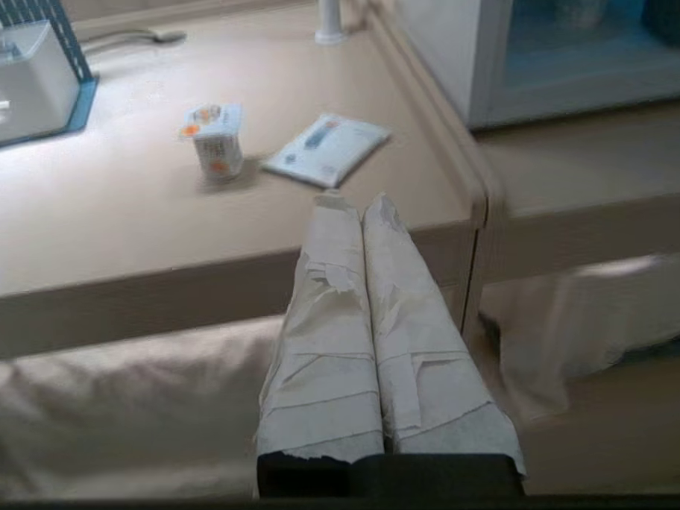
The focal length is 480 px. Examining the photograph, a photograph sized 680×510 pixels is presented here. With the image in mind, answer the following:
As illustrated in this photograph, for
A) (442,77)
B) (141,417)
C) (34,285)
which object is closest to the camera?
(34,285)

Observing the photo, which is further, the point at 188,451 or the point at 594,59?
the point at 188,451

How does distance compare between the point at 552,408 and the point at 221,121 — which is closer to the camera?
the point at 221,121

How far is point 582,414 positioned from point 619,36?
0.580 m

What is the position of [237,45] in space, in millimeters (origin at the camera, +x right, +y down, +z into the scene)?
(-172, -347, 796)

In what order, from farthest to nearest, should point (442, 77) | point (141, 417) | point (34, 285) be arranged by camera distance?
1. point (141, 417)
2. point (442, 77)
3. point (34, 285)

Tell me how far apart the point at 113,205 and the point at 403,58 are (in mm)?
403

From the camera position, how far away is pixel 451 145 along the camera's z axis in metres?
0.484

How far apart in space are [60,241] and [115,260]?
0.076 m

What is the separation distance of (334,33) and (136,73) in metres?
0.323

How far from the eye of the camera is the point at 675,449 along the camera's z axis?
37.97 inches

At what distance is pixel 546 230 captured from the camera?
18.20 inches

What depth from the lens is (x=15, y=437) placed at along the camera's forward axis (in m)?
0.755

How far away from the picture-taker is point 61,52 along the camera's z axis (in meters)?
0.664

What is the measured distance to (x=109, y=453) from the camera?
2.586 ft

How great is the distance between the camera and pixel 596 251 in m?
0.497

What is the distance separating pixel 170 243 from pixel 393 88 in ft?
1.177

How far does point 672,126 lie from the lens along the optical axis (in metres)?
0.523

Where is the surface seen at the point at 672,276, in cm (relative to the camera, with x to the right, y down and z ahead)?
(49.2, 3.3, 74.1)

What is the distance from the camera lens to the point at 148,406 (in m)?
0.754

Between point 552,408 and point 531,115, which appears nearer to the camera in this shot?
point 531,115

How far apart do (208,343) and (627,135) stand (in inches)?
24.13

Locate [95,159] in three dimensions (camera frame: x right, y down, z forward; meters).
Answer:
(-0.300, -0.117, 0.577)
